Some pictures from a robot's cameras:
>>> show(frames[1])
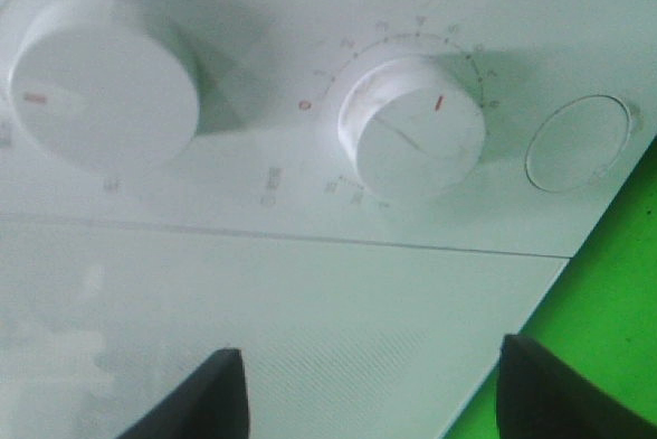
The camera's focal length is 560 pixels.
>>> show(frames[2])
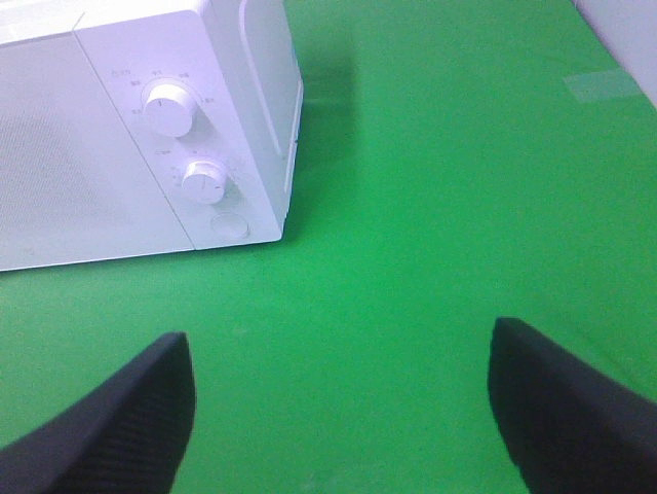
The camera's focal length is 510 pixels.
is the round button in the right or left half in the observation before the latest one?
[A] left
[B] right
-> [B]
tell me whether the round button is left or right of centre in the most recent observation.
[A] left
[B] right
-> [A]
